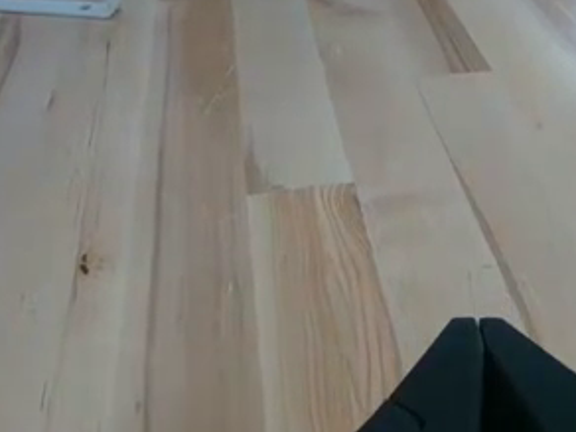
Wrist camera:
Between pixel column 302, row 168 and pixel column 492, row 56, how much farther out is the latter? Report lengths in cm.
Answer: 6.0 cm
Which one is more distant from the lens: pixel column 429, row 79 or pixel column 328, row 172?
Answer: pixel column 429, row 79
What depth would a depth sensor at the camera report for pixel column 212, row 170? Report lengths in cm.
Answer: 28.2 cm
